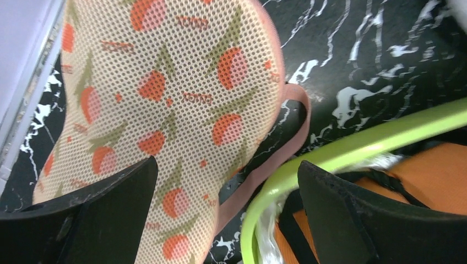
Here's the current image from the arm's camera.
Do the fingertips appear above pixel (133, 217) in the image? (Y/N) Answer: Y
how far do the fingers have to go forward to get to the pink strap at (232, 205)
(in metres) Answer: 0.020 metres
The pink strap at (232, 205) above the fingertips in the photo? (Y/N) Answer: N
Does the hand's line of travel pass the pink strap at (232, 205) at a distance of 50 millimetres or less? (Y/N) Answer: N
